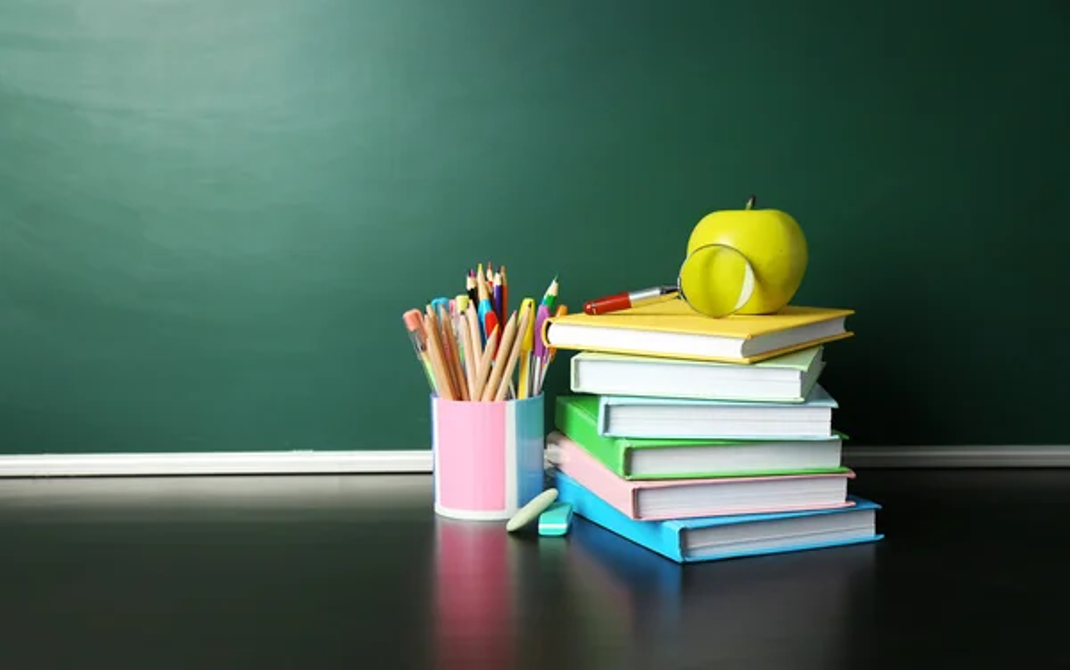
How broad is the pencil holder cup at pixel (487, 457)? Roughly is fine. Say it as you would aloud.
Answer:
Nine centimetres.
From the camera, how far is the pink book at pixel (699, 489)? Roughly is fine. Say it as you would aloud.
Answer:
One hundred twelve centimetres.
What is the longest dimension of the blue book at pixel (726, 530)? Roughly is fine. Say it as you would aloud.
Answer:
Twenty-two centimetres.
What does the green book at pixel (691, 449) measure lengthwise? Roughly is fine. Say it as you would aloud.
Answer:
Twenty centimetres.
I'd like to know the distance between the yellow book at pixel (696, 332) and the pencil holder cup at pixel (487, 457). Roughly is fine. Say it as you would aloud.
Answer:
Eighteen centimetres.
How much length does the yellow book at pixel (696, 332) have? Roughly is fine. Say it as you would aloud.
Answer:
Twenty-one centimetres.
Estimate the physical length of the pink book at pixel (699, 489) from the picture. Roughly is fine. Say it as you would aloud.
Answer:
Twenty-one centimetres.
